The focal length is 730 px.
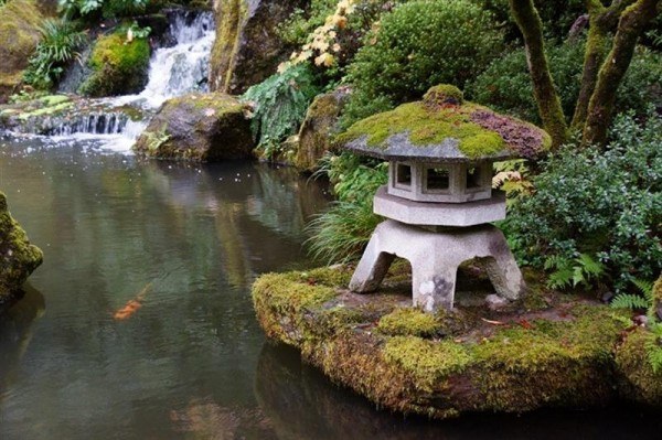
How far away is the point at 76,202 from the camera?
11742 mm

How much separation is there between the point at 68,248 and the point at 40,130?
10559 mm

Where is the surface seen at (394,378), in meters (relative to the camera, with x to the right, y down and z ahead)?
(0.45, 1.12, 5.15)

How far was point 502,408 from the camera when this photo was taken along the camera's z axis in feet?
16.9

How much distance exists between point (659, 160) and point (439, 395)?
283 centimetres

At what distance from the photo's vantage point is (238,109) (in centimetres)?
1581

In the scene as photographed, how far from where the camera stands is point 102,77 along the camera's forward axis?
69.5 feet

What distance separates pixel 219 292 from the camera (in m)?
7.82

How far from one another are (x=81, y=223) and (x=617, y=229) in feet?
24.7

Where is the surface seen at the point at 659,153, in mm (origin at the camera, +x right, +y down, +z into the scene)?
(2838, -572, 6297)

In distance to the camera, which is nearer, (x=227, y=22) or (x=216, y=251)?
(x=216, y=251)

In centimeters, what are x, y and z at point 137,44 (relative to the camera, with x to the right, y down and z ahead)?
(-575, -521, 2164)

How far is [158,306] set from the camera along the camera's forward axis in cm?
744

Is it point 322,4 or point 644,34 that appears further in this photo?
point 322,4

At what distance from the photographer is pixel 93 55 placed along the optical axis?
71.1 ft

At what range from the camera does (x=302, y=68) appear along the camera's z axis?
625 inches

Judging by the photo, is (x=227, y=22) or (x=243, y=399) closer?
(x=243, y=399)

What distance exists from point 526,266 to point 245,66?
12.1 metres

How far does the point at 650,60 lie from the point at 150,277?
659 cm

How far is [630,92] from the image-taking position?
8.30 m

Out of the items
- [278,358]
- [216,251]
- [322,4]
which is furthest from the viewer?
[322,4]

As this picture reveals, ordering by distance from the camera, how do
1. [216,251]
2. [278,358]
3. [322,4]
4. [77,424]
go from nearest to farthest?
1. [77,424]
2. [278,358]
3. [216,251]
4. [322,4]

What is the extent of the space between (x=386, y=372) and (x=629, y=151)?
116 inches
